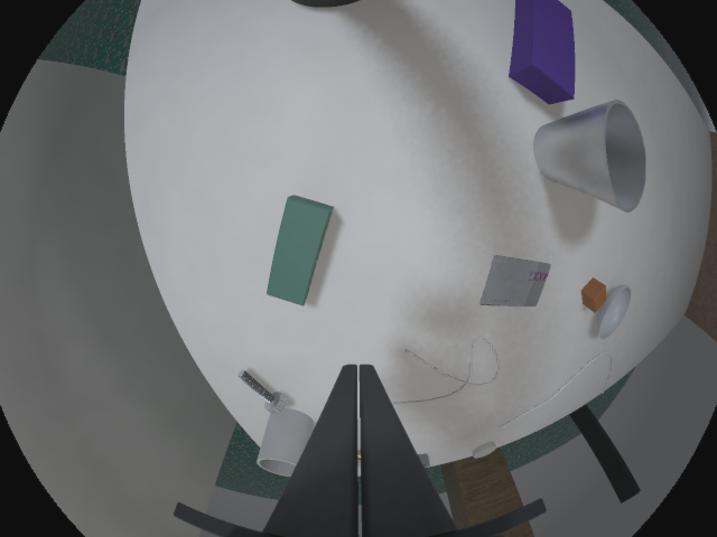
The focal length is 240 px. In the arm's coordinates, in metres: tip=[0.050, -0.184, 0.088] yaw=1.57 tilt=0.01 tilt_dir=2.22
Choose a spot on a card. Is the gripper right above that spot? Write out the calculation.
Card: at (514, 282)
Spot straight below the gripper: (356, 275)
Error right in the image ≈ 0.164 m
Error up in the image ≈ -0.010 m
Image right, in the arm's axes = (cos(yaw), sin(yaw)) = (cos(1.57), sin(1.57)) = (0.001, 1.000)
Image up, in the arm's axes = (-sin(yaw), cos(yaw)) = (-1.000, 0.001)
Move = error right × image right + error up × image up = 0.164 × (0.001, 1.000) + (-0.010) × (-1.000, 0.001) = (0.010, 0.164) m
Target = tip + move = (0.050, -0.184) + (0.010, 0.164) = (0.060, -0.020) m
Distance to move = √(0.010² + 0.164²) = 0.164 m
Lined up (within 0.02 m)? 0.164 ≥ 0.02, so no
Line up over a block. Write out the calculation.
Block: at (298, 248)
Spot straight below the gripper: (356, 275)
Error right in the image ≈ -0.043 m
Error up in the image ≈ 0.032 m
Image right, in the arm's axes = (cos(yaw), sin(yaw)) = (cos(1.57), sin(1.57)) = (0.001, 1.000)
Image up, in the arm's axes = (-sin(yaw), cos(yaw)) = (-1.000, 0.001)
Move = error right × image right + error up × image up = -0.043 × (0.001, 1.000) + 0.032 × (-1.000, 0.001) = (-0.032, -0.043) m
Target = tip + move = (0.050, -0.184) + (-0.032, -0.043) = (0.018, -0.227) m
Distance to move = √((-0.032)² + (-0.043)²) = 0.054 m
Lined up to begin with (within 0.02 m)? 0.054 ≥ 0.02, so no
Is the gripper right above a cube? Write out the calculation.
Cube: at (594, 294)
Spot straight below the gripper: (356, 275)
Error right in the image ≈ 0.302 m
Error up in the image ≈ -0.023 m
Image right, in the arm's axes = (cos(yaw), sin(yaw)) = (cos(1.57), sin(1.57)) = (0.001, 1.000)
Image up, in the arm's axes = (-sin(yaw), cos(yaw)) = (-1.000, 0.001)
Move = error right × image right + error up × image up = 0.302 × (0.001, 1.000) + (-0.023) × (-1.000, 0.001) = (0.023, 0.302) m
Target = tip + move = (0.050, -0.184) + (0.023, 0.302) = (0.073, 0.118) m
Distance to move = √(0.023² + 0.302²) = 0.303 m
Lined up (within 0.02 m)? 0.303 ≥ 0.02, so no
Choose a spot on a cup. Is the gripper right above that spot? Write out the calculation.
Cup: at (585, 159)
Spot straight below the gripper: (356, 275)
Error right in the image ≈ 0.158 m
Error up in the image ≈ 0.115 m
Image right, in the arm's axes = (cos(yaw), sin(yaw)) = (cos(1.57), sin(1.57)) = (0.001, 1.000)
Image up, in the arm's axes = (-sin(yaw), cos(yaw)) = (-1.000, 0.001)
Move = error right × image right + error up × image up = 0.158 × (0.001, 1.000) + 0.115 × (-1.000, 0.001) = (-0.115, 0.158) m
Target = tip + move = (0.050, -0.184) + (-0.115, 0.158) = (-0.065, -0.026) m
Distance to move = √((-0.115)² + 0.158²) = 0.195 m
Lined up (within 0.02 m)? 0.195 ≥ 0.02, so no
